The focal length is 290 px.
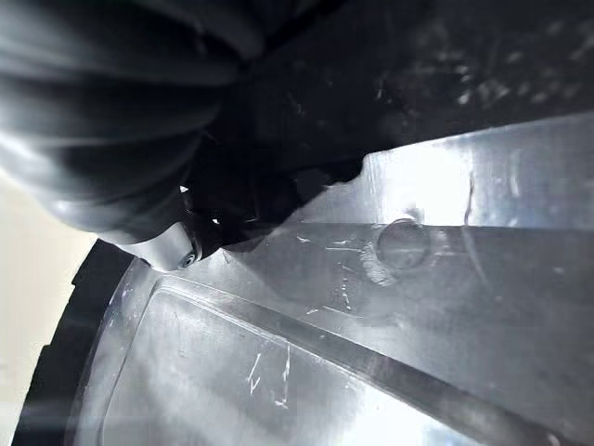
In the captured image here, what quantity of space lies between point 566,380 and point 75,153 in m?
0.196

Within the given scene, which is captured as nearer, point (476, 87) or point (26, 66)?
point (26, 66)

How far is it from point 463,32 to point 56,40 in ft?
0.426

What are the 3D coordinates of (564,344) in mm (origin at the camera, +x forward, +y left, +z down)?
(109, -106, 39)

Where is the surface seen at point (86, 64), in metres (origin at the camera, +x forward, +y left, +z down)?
(0.084, 0.056, -0.050)

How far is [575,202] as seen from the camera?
10.9 centimetres

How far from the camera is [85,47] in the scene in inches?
3.15

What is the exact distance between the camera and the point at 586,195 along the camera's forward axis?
0.108 meters

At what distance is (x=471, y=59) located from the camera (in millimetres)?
109

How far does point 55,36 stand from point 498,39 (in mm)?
140

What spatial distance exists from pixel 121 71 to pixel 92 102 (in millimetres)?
14

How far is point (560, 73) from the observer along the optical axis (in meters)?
0.103

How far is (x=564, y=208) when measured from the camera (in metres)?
0.111

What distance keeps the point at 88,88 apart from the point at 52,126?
18 mm

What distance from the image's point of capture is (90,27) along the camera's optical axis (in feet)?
0.251

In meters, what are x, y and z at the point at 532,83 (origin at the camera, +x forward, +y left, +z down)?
(0.108, -0.093, -0.058)

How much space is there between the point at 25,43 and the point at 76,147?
33mm

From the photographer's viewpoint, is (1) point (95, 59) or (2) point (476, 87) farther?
(2) point (476, 87)

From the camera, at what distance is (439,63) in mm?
113

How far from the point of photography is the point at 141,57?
0.088 m

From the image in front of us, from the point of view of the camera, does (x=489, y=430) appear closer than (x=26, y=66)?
No
